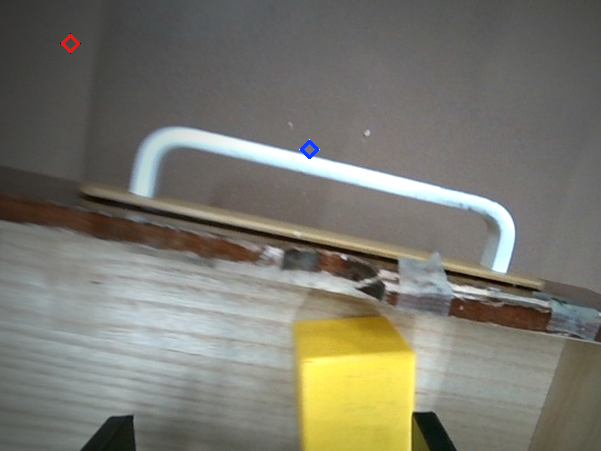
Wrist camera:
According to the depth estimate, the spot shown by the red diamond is 30.9 cm from the camera.
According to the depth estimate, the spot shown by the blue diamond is 33.5 cm from the camera.
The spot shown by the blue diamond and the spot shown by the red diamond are 17.0 cm apart.
